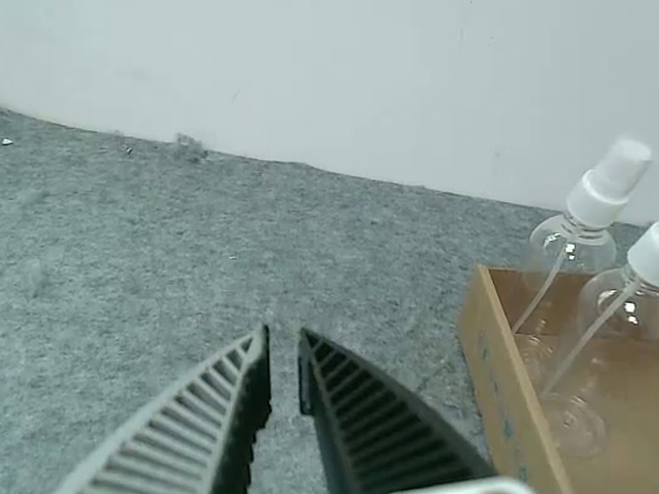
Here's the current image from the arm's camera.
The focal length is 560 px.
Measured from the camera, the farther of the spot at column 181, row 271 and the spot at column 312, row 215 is the spot at column 312, row 215.
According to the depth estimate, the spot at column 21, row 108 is 52.2 centimetres from the camera.
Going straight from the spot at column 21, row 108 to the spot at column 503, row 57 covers 42.9 centimetres.
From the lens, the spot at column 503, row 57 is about 42.4 centimetres away.
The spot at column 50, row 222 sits 39.9 centimetres from the camera.
